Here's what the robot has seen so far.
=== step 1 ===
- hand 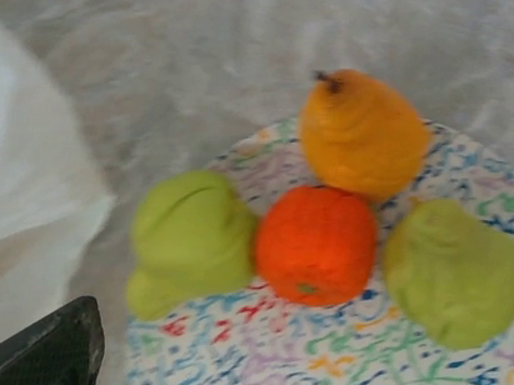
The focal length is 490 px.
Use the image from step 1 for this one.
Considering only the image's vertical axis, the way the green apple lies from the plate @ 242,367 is up.
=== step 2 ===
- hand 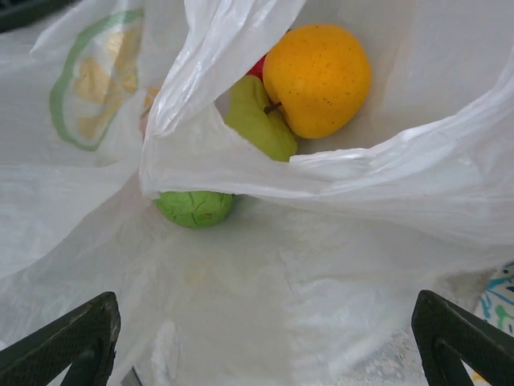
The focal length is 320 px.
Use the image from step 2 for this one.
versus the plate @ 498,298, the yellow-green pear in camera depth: farther
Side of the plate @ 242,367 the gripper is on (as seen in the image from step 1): right
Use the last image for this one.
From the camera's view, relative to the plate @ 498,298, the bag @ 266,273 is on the left.
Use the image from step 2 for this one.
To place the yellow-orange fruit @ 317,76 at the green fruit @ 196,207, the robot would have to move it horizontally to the left in the image.
